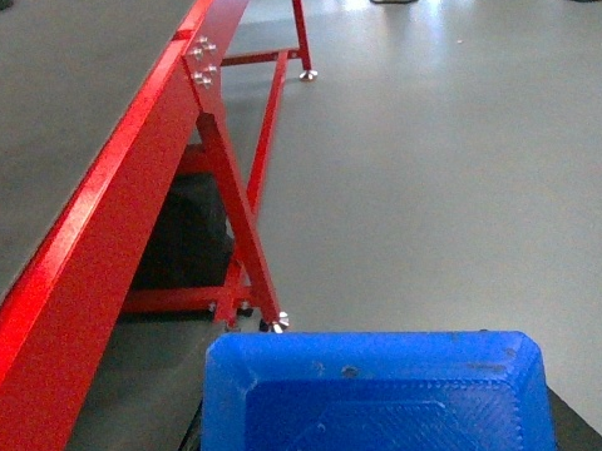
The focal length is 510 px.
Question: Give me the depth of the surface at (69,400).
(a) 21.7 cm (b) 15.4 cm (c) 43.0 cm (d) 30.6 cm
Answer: (c) 43.0 cm

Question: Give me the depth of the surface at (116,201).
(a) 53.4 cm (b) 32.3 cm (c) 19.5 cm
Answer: (a) 53.4 cm

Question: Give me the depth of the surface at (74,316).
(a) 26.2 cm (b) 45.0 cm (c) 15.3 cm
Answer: (b) 45.0 cm

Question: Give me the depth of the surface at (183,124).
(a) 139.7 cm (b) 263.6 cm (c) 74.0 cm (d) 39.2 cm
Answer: (c) 74.0 cm

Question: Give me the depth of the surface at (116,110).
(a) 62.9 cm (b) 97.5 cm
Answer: (a) 62.9 cm

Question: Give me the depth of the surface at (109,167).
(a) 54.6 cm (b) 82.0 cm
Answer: (a) 54.6 cm

